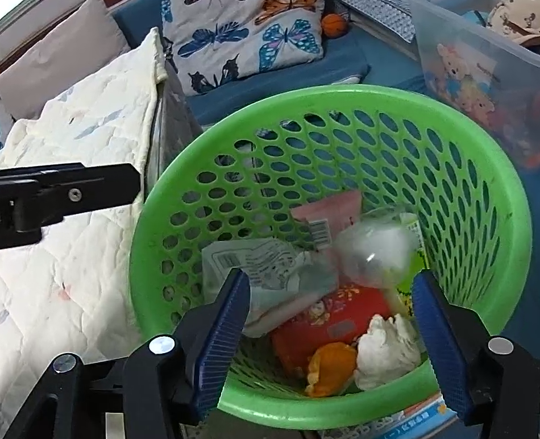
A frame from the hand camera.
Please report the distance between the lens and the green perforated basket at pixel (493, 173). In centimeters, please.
19.2 cm.

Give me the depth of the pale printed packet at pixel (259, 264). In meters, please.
0.330 m.

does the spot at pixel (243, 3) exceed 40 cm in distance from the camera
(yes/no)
Yes.

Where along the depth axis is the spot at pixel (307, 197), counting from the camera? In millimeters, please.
376 mm.

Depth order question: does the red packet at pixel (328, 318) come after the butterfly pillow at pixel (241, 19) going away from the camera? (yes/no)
No.

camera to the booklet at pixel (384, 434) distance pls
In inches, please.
12.2 in.

